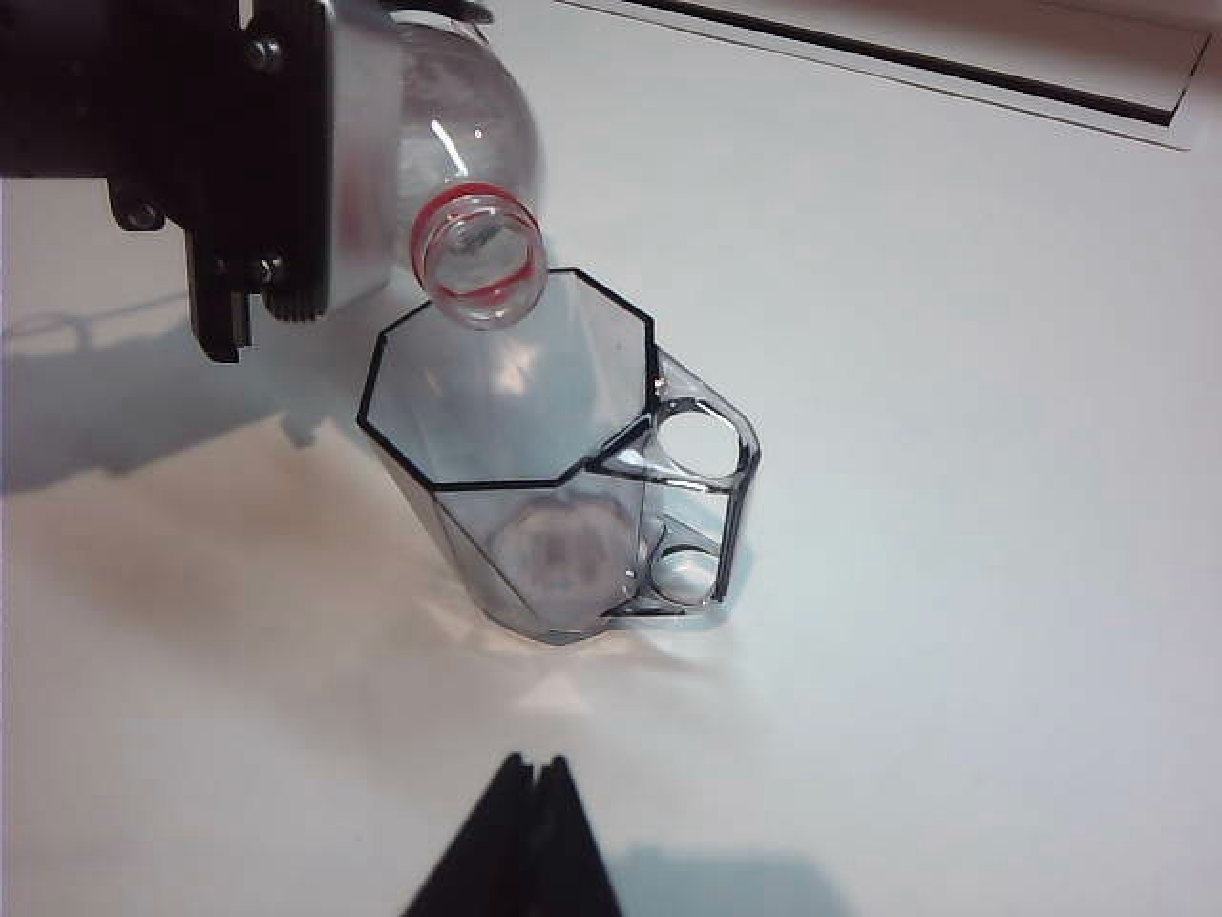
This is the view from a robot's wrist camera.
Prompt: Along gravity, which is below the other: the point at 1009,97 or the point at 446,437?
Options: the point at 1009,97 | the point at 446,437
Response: the point at 1009,97

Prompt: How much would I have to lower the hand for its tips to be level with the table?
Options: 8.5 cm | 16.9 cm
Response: 16.9 cm

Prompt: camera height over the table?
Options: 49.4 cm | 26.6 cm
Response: 26.6 cm

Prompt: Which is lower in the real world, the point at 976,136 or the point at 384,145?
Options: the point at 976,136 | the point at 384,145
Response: the point at 976,136

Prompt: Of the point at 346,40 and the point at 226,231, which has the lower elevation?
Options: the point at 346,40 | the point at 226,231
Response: the point at 226,231

